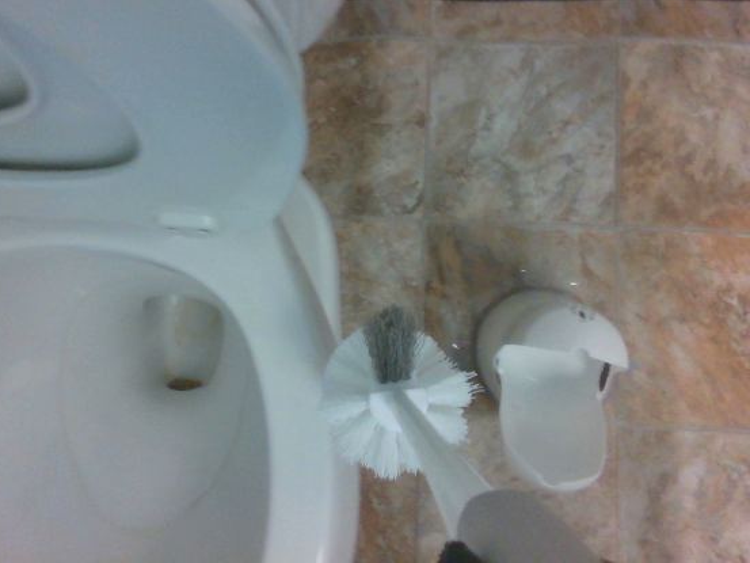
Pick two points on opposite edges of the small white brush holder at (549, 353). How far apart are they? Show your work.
True size ~ 12.8 cm
Edges: (480, 374), (600, 402)
Size in pixels = sqrt((600 - 480)**2 + (402 - 374)**2) = 123 px
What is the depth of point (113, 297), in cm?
73.9
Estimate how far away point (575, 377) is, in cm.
75.5
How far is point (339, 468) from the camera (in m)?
0.513
